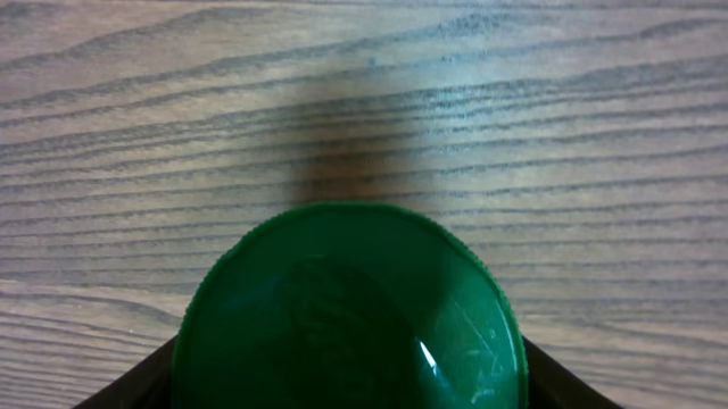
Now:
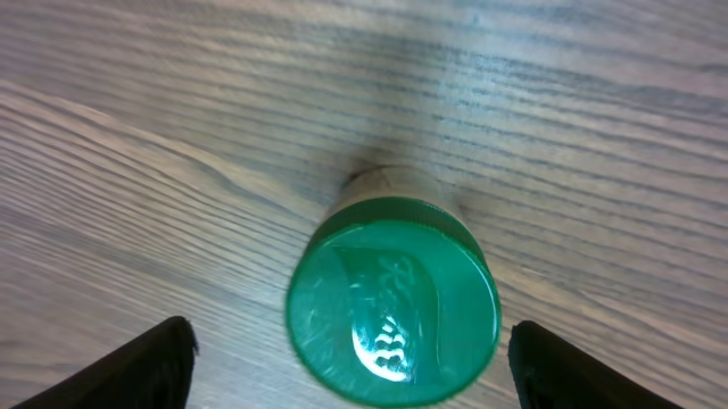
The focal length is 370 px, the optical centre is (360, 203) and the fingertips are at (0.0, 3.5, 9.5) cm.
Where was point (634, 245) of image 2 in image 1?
[647, 253]
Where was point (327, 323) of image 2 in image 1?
out of view
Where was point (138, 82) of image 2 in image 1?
[35, 236]
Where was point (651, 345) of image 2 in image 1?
[715, 364]
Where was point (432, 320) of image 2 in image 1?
out of view
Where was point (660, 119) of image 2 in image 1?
[620, 103]
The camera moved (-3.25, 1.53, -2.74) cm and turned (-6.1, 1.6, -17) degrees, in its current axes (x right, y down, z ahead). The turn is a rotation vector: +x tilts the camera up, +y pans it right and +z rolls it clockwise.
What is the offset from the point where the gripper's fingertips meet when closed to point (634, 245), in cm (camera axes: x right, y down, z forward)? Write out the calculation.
Same point in image 1: (647, 253)
Lens distortion: small
Without the rotation = (647, 253) rotated by (6.1, -1.6, 17) degrees = (605, 290)
Disparity in y = 290 - 245 = 45 px
Pixels from centre = 290 - 203 = 87 px
Depth = (focal length * move down - pixels from centre * move ahead) / disparity = (370 * 1.53 - 87 * (-2.74)) / 45 = (566.1 - (-238.38)) / 45 = 804.48 / 45 = 17.9 cm
Right of the camera ~ 13.4 cm
Down from the camera ~ 2.1 cm
From the fingertips = (right, down, depth) - fingertips = (13.4, 2.1, 17.9) - (0.0, 3.5, 9.5) = (13.4, -1.4, 8.4) cm
Would closing now pinch that exact spot? no
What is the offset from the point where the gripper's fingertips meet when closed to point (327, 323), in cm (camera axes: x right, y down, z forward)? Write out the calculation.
Same point in image 1: out of view, so can't triangulate
Depth by eye ~ 11.1 cm
Right of the camera = (x - centre x) * depth / focal length = (327 - 360) * 11.1 / 370 = -1.0 cm
Down from the camera = (y - centre y) * depth / focal length = (323 - 203) * 11.1 / 370 = 3.6 cm
From the fingertips = (right, down, depth) - fingertips = (-1.0, 3.6, 11.1) - (0.0, 3.5, 9.5) = (-1.0, 0.1, 1.6) cm
Would closing now pinch that exact spot? maybe
